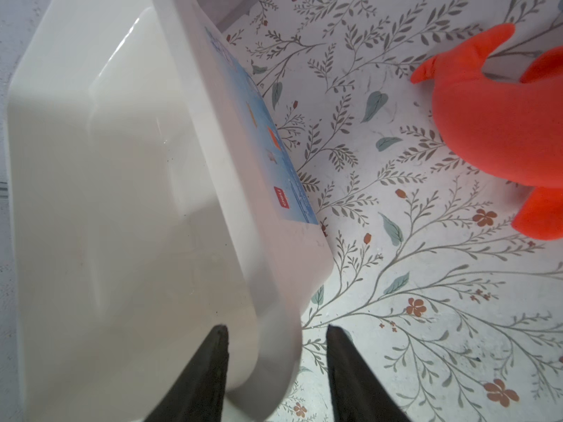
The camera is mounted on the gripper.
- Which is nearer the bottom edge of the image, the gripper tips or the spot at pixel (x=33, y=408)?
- The spot at pixel (x=33, y=408).
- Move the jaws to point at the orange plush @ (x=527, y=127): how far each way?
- 15.0 cm to the right, then 6.3 cm up.
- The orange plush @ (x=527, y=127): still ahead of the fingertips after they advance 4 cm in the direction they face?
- Yes.
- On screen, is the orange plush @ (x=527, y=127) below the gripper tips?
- No.
